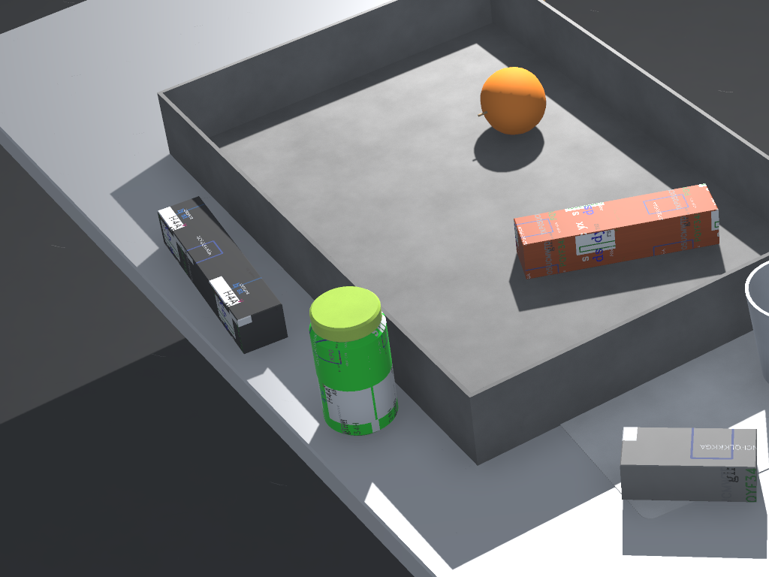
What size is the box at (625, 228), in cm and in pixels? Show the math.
Physical size: about 18.8 cm
Endpoints: (517, 249), (718, 212)
Size in pixels = sqrt((718 - 517)^2 + (249 - 212)^2) = 204 px
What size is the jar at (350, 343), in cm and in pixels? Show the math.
Physical size: about 12.9 cm
Endpoints: (341, 287), (365, 434)
Size in pixels = sqrt((365 - 341)^2 + (434 - 287)^2) = 149 px
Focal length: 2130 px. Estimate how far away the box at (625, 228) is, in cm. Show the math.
Distance from the camera = focal length * physical size / size in pixels = 2130 * 18.8 / 204 = 196.3 cm
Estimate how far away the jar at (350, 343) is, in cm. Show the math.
Distance from the camera = focal length * physical size / size in pixels = 2130 * 12.9 / 149 = 184.4 cm
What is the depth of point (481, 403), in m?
1.744
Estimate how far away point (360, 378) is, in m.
1.780
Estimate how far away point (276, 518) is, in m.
2.658
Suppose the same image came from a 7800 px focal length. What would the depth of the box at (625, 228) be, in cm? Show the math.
Distance from the camera = focal length * physical size / size in pixels = 7800 * 18.8 / 204 = 718.8 cm
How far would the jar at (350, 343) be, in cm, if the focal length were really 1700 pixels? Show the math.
Distance from the camera = focal length * physical size / size in pixels = 1700 * 12.9 / 149 = 147.2 cm
